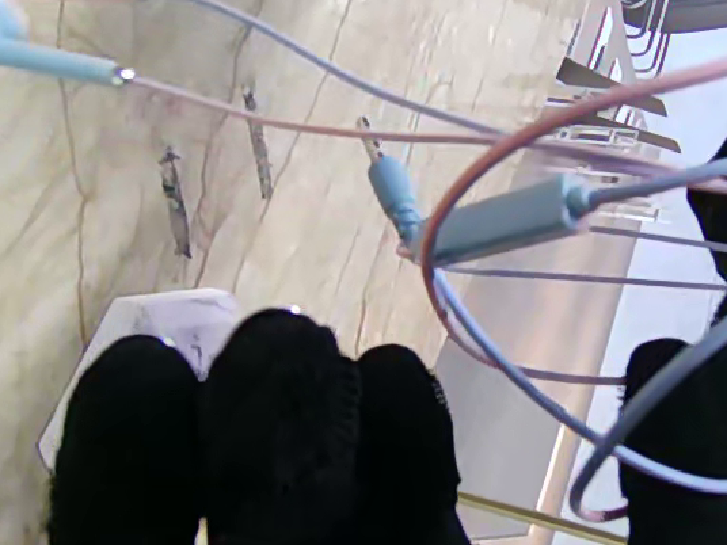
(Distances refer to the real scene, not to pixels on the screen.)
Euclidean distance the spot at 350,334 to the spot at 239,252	13.7cm.
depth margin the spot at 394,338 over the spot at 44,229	28.9cm.
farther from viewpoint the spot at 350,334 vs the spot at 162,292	The spot at 350,334.
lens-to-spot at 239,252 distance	32.4cm.
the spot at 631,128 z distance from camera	92.0cm.
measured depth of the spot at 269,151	32.8cm.
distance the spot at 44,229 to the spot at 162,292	6.0cm.
